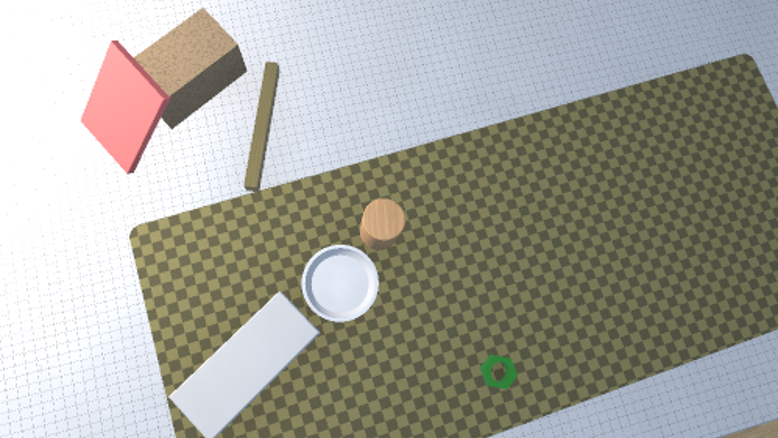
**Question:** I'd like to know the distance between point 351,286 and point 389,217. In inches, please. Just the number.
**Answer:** 3

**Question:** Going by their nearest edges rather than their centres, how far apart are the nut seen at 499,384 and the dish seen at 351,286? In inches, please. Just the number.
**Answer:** 4

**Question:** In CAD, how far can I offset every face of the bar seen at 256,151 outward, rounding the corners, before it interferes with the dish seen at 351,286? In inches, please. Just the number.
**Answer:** 3

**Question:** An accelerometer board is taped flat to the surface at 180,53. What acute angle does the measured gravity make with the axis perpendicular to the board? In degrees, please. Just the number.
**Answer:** 0

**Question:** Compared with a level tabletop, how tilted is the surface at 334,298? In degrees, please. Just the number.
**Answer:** 0

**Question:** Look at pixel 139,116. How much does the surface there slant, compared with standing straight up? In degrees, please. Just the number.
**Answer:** 45

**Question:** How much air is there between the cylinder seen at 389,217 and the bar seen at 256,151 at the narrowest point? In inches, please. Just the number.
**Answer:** 4

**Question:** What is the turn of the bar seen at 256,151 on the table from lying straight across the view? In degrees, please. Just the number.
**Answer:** 84

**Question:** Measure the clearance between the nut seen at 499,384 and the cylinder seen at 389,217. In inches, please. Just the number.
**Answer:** 5

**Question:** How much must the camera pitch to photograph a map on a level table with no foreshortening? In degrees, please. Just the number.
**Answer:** 13

